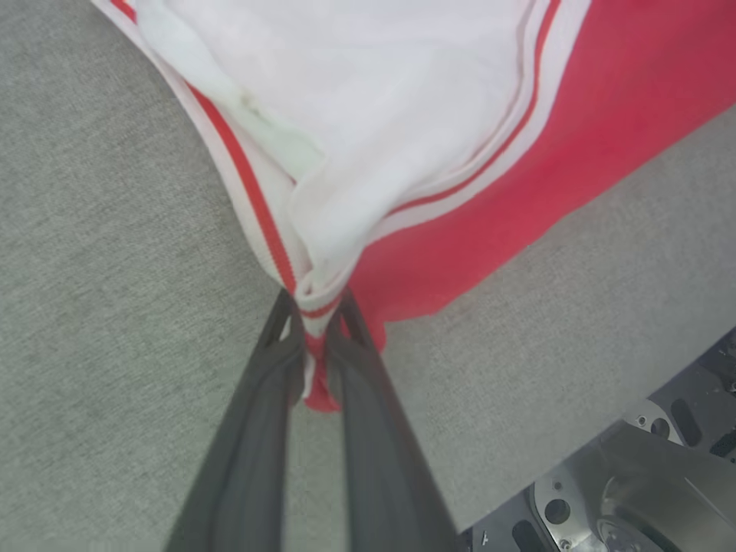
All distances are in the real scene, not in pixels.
* **line length the spot at pixel (x=715, y=256) to the spot at pixel (x=175, y=40):** 26.3cm
* **the spot at pixel (x=715, y=256) camera range:** 19.9cm
* **the spot at pixel (x=555, y=273) observed depth:** 17.3cm
* **the spot at pixel (x=76, y=111) to the spot at pixel (x=555, y=273) straight line:** 20.6cm
* **the spot at pixel (x=175, y=40) distance from viewpoint:** 11.5cm
* **the spot at pixel (x=76, y=111) depth estimate:** 12.5cm
* **depth reading for the spot at pixel (x=64, y=492):** 12.9cm
* **camera range to the spot at pixel (x=159, y=461):** 13.6cm
